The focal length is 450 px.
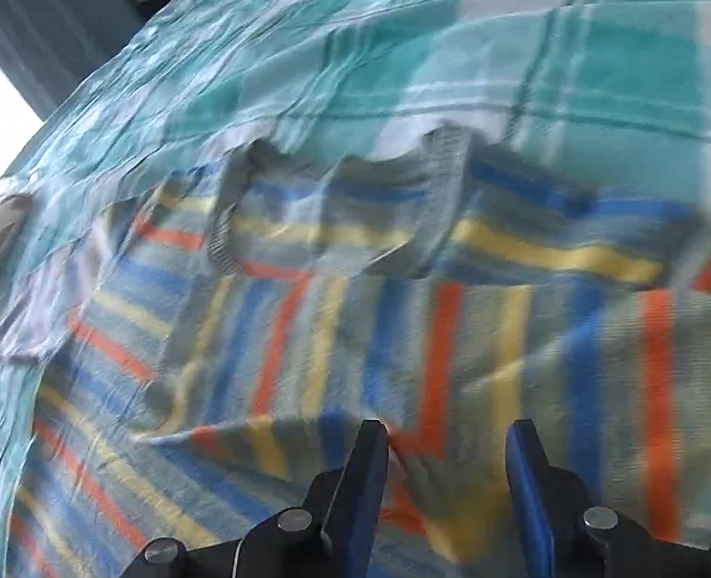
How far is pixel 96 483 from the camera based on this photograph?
0.714 ft

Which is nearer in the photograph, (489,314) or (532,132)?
(489,314)

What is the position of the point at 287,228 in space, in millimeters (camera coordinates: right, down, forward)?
(-37, -32, 239)

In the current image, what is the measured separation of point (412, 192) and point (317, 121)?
0.117 m

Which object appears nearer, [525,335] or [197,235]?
[525,335]

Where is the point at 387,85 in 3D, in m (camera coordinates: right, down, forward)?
(0.016, -0.131, 0.271)

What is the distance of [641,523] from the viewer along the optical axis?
0.102 meters

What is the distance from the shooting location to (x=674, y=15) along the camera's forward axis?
19.9cm

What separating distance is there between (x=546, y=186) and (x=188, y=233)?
8.67 inches

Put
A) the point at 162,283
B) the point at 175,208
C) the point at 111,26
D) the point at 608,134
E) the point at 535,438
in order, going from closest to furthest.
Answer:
1. the point at 535,438
2. the point at 608,134
3. the point at 162,283
4. the point at 175,208
5. the point at 111,26

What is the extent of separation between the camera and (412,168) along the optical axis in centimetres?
21.2

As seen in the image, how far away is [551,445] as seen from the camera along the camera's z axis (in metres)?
0.127

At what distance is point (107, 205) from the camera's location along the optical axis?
0.380 metres

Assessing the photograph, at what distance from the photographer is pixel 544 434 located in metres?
0.130

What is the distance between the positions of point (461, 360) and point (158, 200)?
0.912ft

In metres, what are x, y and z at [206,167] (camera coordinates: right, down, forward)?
(-0.115, -0.091, 0.320)

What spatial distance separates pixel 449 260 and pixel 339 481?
109 millimetres

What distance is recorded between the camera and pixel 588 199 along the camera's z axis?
16.2cm

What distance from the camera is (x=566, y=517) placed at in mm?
70

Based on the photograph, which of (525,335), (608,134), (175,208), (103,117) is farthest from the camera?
(103,117)

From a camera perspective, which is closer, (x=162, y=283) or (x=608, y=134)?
(x=608, y=134)

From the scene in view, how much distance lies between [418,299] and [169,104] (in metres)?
0.435

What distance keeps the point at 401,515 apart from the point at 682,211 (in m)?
0.152
